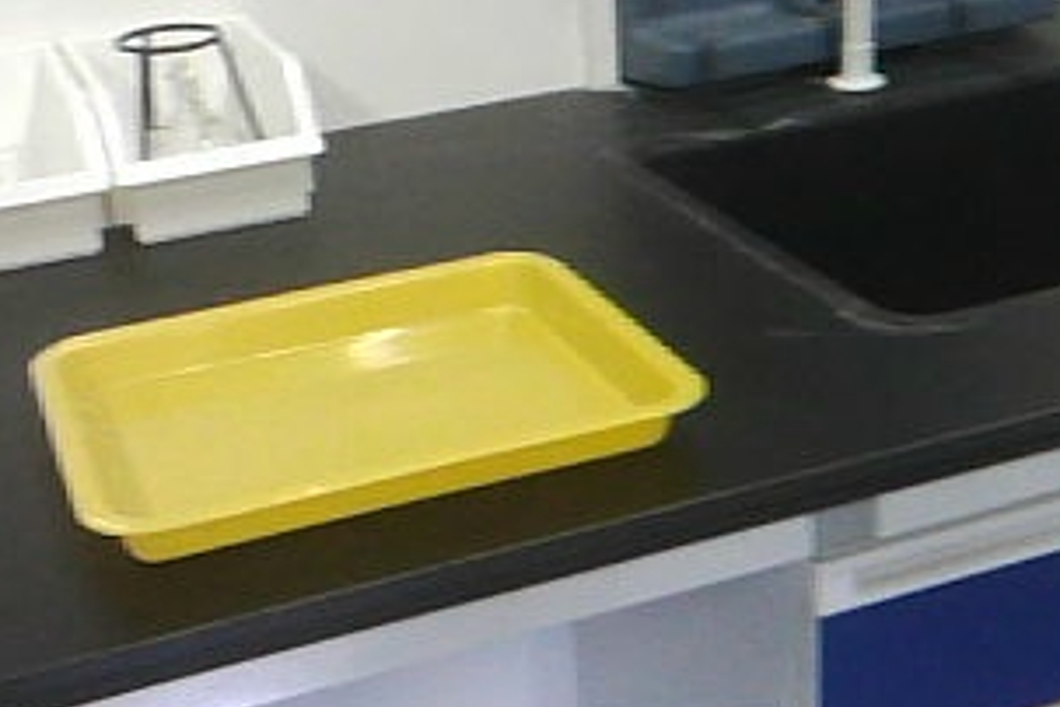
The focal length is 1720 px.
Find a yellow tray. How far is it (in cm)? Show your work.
Position in the image: (257, 418)
Edge pixels: (56, 463), (638, 325)
Size in pixels = sqrt((638 - 56)^2 + (463 - 325)^2) = 598 px
True size ≈ 33.6 cm
Distance = focal length * true size / size in pixels = 1720 * 33.6 / 598 = 96.6 cm
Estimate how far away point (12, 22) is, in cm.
140.3
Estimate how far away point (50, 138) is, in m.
1.364
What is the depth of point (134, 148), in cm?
132.3
